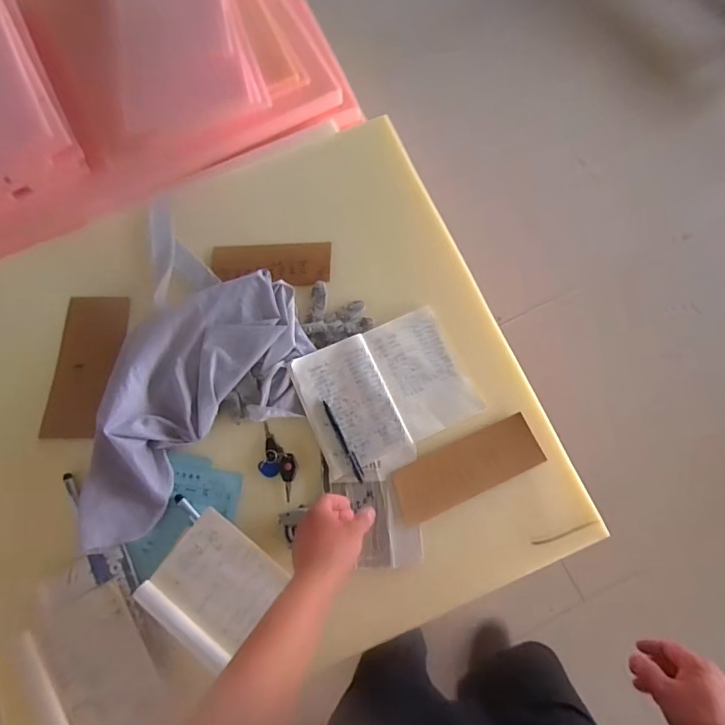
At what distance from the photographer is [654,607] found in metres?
1.391

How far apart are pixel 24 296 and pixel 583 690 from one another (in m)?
1.639

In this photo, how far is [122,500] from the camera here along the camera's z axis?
682mm

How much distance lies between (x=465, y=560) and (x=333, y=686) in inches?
9.68

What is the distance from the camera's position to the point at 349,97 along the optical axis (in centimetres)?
118.3

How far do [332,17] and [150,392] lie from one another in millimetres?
1192

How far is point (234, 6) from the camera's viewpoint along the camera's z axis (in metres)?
1.110

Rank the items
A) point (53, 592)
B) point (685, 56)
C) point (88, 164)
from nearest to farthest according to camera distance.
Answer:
point (53, 592)
point (88, 164)
point (685, 56)

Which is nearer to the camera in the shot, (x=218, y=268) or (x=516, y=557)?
(x=516, y=557)

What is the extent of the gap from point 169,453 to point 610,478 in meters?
1.300

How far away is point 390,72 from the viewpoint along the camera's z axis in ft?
4.660

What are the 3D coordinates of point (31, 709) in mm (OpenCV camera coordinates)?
(-446, 468, 628)

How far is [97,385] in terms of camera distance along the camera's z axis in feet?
2.559

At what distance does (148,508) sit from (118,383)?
0.194m

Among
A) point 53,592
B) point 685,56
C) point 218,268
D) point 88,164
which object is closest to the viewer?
point 53,592

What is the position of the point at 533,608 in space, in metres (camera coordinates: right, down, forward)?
(0.488, 0.701, 1.327)

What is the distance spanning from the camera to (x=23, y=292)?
947 mm

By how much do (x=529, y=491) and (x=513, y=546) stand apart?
0.280 ft

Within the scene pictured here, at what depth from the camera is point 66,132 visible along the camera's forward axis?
1.045 m

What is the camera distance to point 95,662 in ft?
2.093

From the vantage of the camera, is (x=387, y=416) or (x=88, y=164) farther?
(x=88, y=164)

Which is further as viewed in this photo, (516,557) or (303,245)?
(303,245)

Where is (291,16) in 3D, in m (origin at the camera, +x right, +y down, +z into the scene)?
(-0.180, -0.877, 1.182)
